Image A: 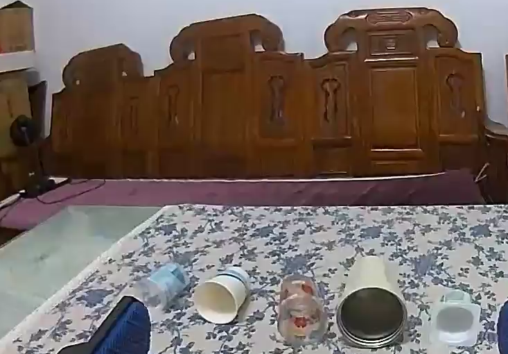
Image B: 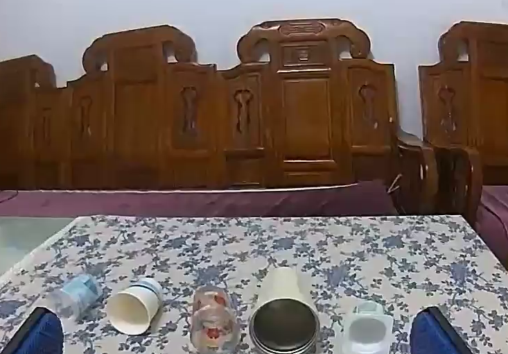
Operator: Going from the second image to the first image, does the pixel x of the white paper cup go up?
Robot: yes
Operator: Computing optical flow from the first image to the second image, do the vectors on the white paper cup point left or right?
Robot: left
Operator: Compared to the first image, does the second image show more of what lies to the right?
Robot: yes
